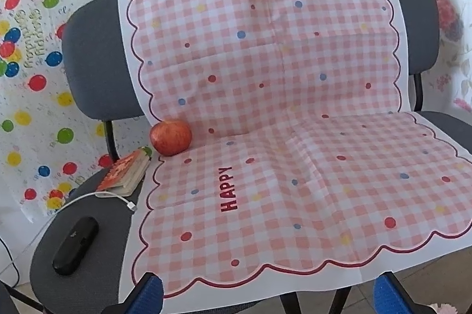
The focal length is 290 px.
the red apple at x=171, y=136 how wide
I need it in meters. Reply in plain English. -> For the red apple at x=171, y=136, the width is 0.081 m.
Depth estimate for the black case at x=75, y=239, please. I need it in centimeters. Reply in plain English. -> The depth of the black case at x=75, y=239 is 33.9 cm.
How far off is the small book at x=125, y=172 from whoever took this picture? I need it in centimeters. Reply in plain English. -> From the viewpoint of this photo, the small book at x=125, y=172 is 45.3 cm away.
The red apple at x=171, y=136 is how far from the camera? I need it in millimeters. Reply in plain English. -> Looking through the camera, the red apple at x=171, y=136 is about 511 mm away.
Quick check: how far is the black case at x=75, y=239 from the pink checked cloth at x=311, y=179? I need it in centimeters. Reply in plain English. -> The pink checked cloth at x=311, y=179 lies at a distance from the black case at x=75, y=239 of about 34.9 cm.
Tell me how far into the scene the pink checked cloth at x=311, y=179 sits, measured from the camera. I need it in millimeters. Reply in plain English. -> In this image, the depth of the pink checked cloth at x=311, y=179 is roughly 410 mm.
